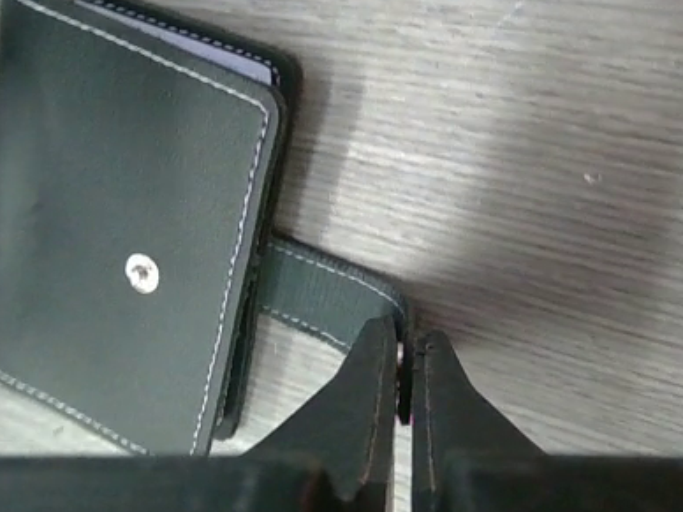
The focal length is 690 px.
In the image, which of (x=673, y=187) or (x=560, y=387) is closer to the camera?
(x=673, y=187)

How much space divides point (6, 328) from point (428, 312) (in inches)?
4.90

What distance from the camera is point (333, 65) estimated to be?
0.471ft

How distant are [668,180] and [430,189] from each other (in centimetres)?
4.6

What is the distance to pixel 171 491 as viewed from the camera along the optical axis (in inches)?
1.35

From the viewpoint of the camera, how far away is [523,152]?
0.425 feet

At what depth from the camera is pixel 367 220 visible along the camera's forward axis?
15.1 cm

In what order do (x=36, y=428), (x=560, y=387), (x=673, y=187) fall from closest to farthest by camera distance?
1. (x=673, y=187)
2. (x=560, y=387)
3. (x=36, y=428)

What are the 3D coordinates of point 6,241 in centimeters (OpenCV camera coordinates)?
(-8.7, -0.4, 19.1)

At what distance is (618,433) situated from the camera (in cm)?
13.8

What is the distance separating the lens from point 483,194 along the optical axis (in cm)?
13.6

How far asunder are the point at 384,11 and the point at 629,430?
9.8 cm

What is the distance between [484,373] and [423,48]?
70 mm

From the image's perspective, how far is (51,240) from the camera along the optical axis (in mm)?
183

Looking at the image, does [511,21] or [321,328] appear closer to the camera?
[511,21]

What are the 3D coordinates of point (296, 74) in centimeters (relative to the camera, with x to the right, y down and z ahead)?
(-0.9, -3.8, 14.7)

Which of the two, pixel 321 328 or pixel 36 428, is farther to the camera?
pixel 36 428

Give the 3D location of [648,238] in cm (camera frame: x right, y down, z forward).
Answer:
(5.7, -0.3, 12.3)

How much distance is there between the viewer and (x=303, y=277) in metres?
0.161

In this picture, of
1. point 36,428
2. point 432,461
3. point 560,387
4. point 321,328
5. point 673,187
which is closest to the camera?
point 432,461

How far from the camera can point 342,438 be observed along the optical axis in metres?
0.085

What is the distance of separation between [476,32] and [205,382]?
0.104 meters

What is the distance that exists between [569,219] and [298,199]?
61 mm
